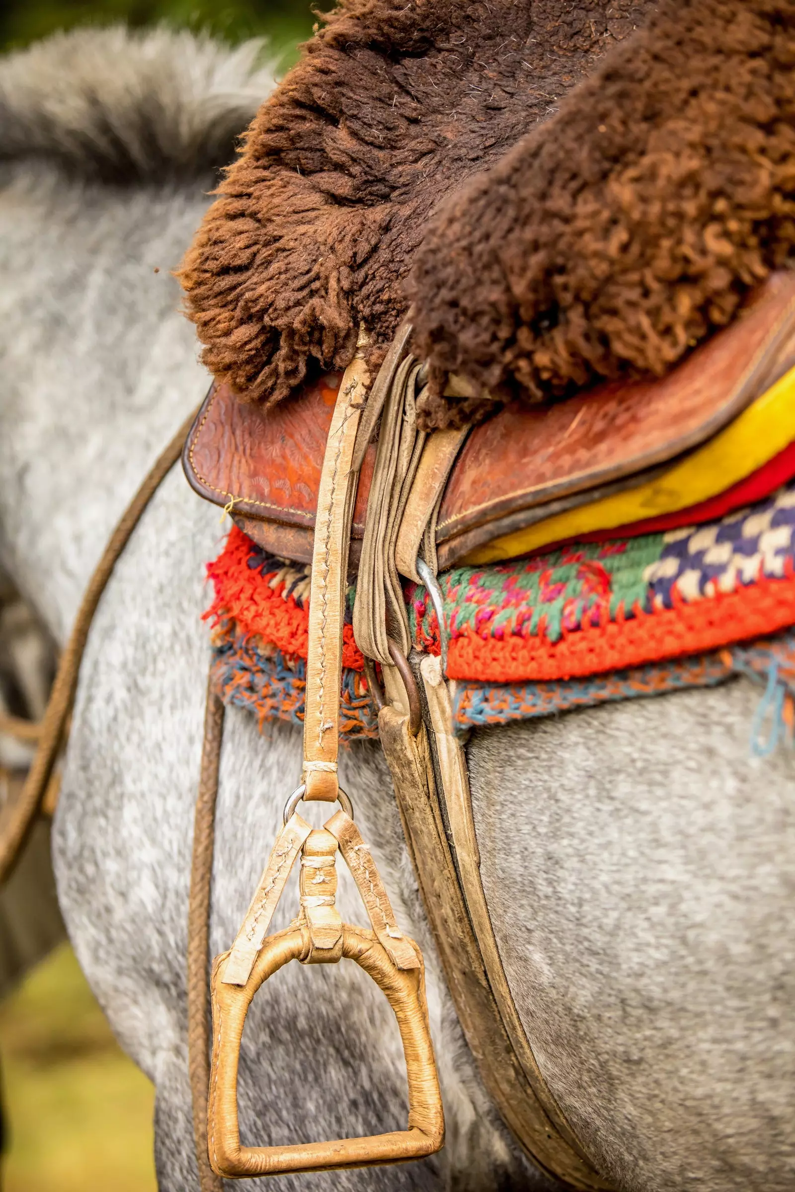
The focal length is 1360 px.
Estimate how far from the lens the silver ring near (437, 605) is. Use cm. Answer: Roughly 75.6 centimeters.
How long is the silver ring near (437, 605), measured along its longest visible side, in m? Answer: around 0.069 meters
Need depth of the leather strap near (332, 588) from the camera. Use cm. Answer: The depth is 77.9 centimeters.
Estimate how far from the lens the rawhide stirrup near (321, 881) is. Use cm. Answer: I'd say 75.4 centimeters.
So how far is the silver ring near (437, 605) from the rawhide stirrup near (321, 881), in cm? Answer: Just about 16.7 centimeters.
